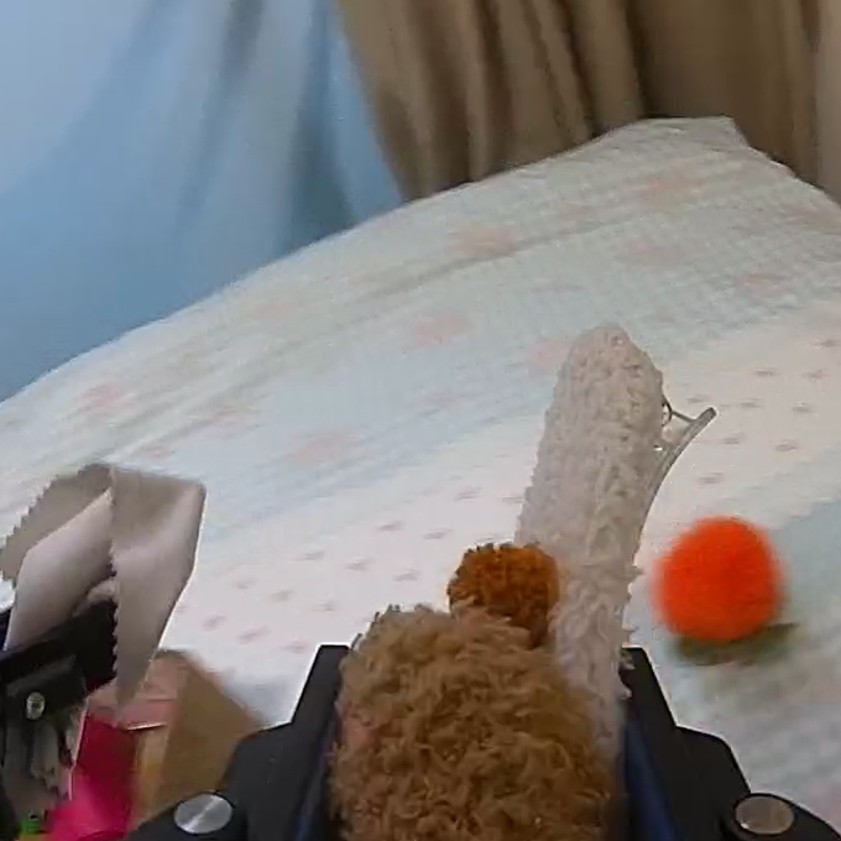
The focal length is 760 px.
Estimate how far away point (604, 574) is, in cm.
11.1
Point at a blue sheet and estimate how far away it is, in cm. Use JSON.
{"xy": [78, 109], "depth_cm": 80.1}
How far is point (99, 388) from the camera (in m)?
0.754
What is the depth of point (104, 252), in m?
0.938
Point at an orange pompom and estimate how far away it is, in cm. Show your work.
Position in the image: (717, 584)
Opposite edges: (709, 518), (723, 642)
Apparent span = √((723 - 709)² + (642 - 518)²) = 125 px
Physical span ≈ 6.9 cm
Depth = focal length × physical span / apparent span = 760 × 6.9 / 125 = 42.0 cm
